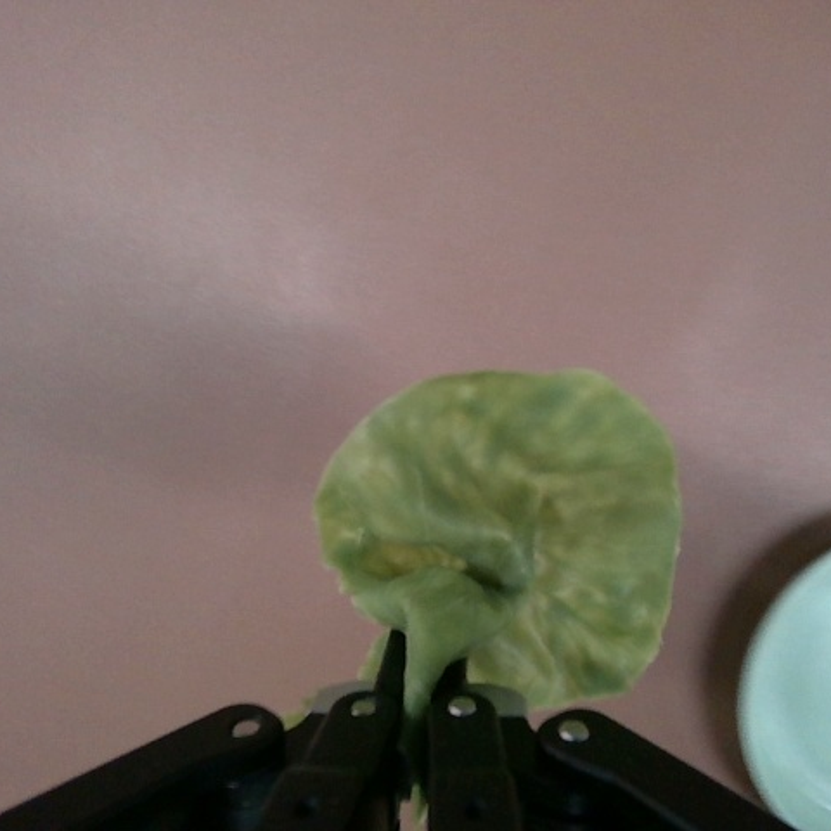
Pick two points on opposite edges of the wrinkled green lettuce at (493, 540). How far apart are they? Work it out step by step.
True size ~ 9.2 cm
Edge pixels: (324, 553), (679, 527)
Size in pixels = sqrt((679 - 324)**2 + (553 - 527)**2) = 356 px
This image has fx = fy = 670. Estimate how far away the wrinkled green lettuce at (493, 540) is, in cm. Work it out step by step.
Distance from the camera = focal length * true size / size in pixels = 670 * 9.2 / 356 = 17.3 cm
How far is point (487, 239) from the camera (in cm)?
35.5
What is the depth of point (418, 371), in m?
0.361
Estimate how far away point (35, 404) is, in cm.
36.6
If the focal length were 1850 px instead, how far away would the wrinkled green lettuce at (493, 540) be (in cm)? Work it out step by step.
Distance from the camera = focal length * true size / size in pixels = 1850 * 9.2 / 356 = 47.8 cm
